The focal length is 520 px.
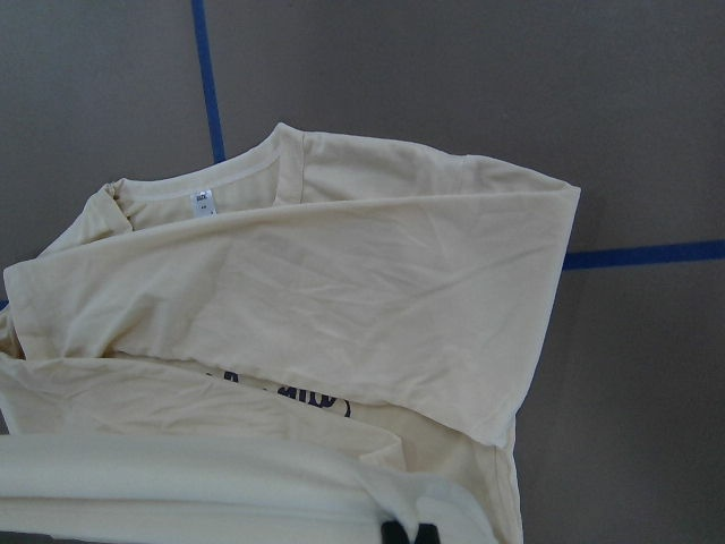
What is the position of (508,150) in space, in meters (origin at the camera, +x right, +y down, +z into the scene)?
(0.086, -0.072, 0.312)

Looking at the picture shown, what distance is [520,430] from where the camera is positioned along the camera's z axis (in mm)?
330

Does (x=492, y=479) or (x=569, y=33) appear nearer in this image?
(x=569, y=33)

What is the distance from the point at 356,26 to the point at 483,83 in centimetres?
9.3

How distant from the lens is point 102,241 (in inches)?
16.65

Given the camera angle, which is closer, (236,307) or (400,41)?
(400,41)

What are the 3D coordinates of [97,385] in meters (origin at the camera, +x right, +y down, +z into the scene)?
(-0.229, 0.099, 0.450)

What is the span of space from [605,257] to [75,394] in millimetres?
436

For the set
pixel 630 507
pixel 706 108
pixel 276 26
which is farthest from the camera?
pixel 276 26

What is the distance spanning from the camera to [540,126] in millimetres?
304

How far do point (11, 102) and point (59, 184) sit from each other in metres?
0.089

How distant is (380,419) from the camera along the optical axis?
362mm

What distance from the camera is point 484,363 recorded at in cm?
32.4

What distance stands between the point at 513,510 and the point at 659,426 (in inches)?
4.07

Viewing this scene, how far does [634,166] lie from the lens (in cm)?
28.9

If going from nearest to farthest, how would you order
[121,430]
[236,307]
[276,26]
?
[276,26]
[236,307]
[121,430]

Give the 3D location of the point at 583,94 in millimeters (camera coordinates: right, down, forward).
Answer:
(123, -99, 294)

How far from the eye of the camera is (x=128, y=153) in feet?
1.377

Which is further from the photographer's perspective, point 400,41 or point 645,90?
point 400,41

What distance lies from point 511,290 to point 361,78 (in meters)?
0.166

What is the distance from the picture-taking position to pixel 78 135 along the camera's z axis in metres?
0.438

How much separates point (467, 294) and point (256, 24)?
236 millimetres

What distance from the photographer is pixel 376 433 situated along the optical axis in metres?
0.364
